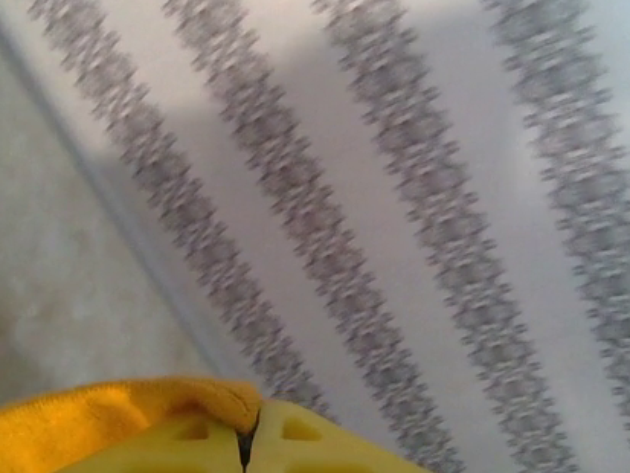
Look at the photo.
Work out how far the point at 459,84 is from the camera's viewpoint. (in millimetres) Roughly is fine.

The camera is separated from the point at 459,84 by 572 mm.

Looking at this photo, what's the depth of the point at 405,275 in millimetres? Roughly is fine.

Relative to the camera, the point at 405,275 sits at a depth of 693 mm.

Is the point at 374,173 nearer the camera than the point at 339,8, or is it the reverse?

Between the point at 374,173 and the point at 339,8, the one closer to the camera is the point at 339,8.

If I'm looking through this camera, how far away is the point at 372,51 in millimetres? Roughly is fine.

In this image, the depth of the point at 372,51 is roughly 564 mm.

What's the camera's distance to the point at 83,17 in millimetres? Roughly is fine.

From where the picture was taken, the point at 83,17 is about 571 mm away.

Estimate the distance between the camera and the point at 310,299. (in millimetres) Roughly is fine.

The point at 310,299 appears at a camera distance of 726 mm.

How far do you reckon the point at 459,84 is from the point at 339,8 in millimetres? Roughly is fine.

A string stretched from the point at 459,84 to the point at 339,8 would measure 132 mm.

